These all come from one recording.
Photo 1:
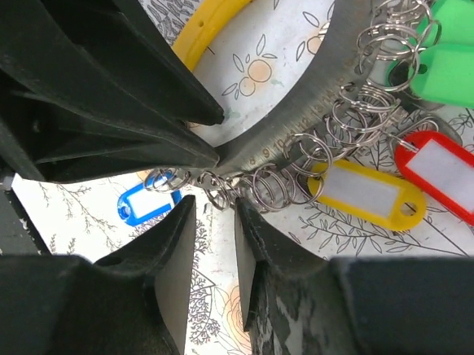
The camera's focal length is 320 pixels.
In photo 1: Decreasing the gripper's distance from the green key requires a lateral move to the right.
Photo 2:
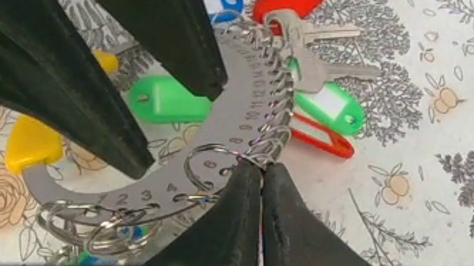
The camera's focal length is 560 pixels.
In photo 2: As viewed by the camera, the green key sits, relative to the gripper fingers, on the left.
